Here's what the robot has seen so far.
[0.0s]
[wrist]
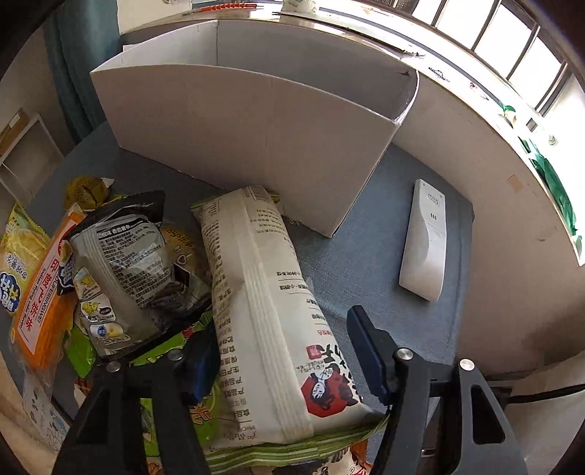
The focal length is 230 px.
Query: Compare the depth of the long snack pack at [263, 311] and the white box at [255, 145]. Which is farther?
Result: The white box
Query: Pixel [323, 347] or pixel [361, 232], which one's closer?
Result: Pixel [323, 347]
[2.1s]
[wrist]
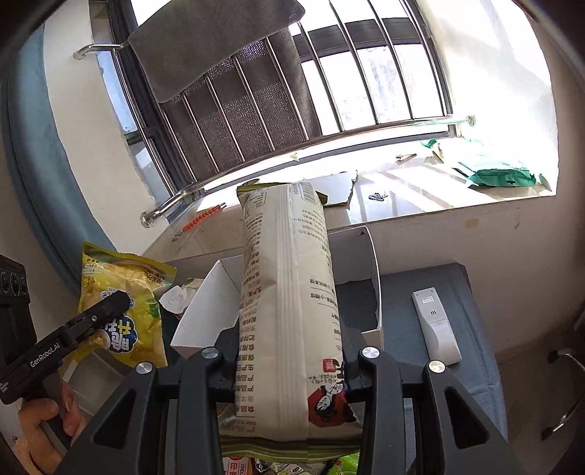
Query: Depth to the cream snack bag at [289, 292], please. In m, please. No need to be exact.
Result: 0.08 m
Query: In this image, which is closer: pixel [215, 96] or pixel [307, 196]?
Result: Pixel [307, 196]
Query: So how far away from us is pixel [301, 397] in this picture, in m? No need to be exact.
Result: 0.06 m
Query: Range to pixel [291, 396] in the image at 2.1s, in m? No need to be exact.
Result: 0.06 m
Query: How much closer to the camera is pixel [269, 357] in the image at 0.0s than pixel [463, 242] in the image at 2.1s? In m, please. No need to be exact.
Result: 0.27 m
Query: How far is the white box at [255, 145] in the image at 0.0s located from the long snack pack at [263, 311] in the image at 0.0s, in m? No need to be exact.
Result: 0.10 m
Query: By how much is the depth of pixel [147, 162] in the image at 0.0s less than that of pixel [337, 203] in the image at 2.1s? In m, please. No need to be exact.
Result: 0.25 m
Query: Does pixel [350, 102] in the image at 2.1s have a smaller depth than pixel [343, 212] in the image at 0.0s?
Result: Nope
